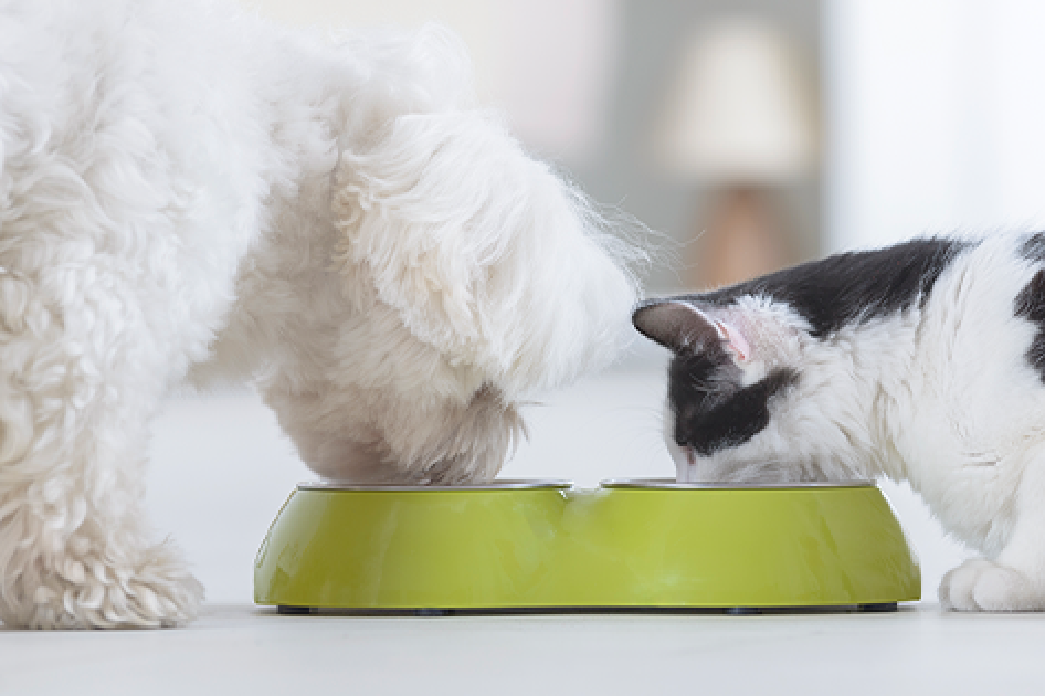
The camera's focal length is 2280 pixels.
What is the distance between the camera and the bowl rim near (438, 487), in cm?
Answer:
Approximately 117cm
What is the distance between the camera and the black and white cat, in cm?
Answer:
Approximately 119cm
What is the distance between the camera and the white lamp, in cm?
Answer:
Approximately 316cm
What is the distance between the camera and the green plastic dish near (586, 546), in cm?
Answer:
Approximately 116cm
What is the distance between the camera and the spot at pixel (416, 109), in cm?
Answer:
Approximately 121cm
What is the distance between the camera and the spot at pixel (701, 3), in cm?
Answer:
Approximately 324cm
